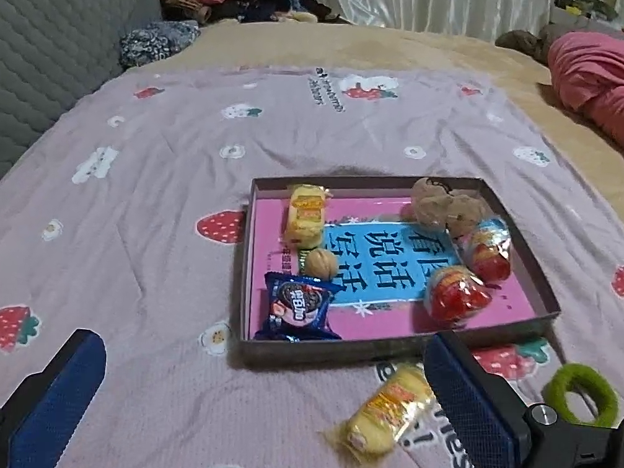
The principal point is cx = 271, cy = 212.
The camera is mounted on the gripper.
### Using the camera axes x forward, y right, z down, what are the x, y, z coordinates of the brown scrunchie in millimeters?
(388, 190, -23)

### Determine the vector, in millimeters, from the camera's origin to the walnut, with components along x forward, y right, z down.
(356, 50, 39)

